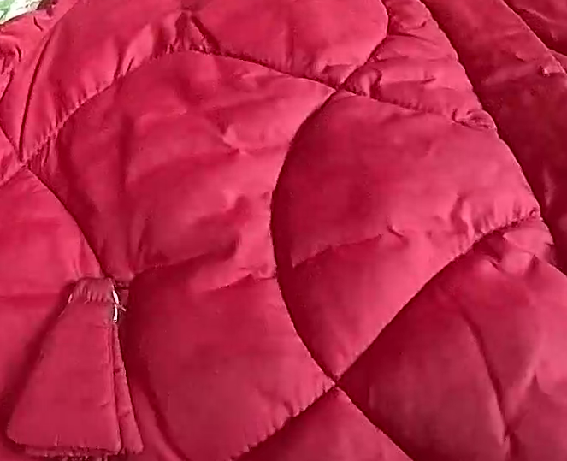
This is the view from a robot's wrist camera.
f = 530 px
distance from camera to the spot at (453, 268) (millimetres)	144
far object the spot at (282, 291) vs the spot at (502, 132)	spot at (502, 132)
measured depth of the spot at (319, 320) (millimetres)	141
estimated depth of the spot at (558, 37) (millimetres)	214
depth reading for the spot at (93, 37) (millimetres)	227
